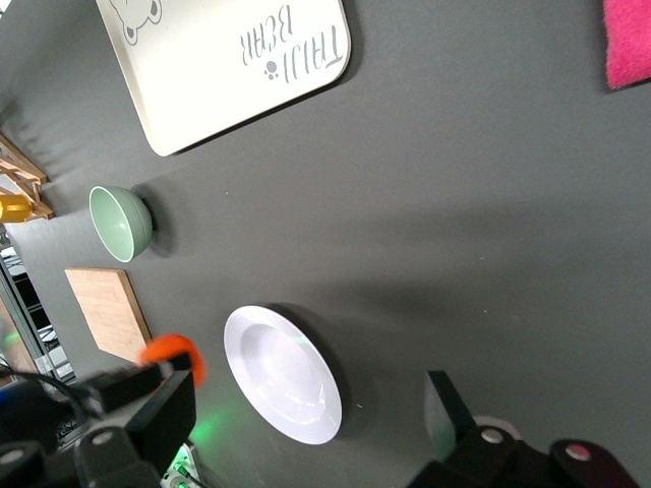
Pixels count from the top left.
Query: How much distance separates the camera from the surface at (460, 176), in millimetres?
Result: 336 mm.
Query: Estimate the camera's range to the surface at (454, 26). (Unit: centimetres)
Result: 30.0 cm.
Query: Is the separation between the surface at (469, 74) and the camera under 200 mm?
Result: Nope.
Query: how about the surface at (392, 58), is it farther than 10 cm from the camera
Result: Yep.
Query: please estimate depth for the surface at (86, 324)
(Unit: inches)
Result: 43.9 in.
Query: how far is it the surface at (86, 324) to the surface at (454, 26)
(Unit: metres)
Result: 1.199 m.
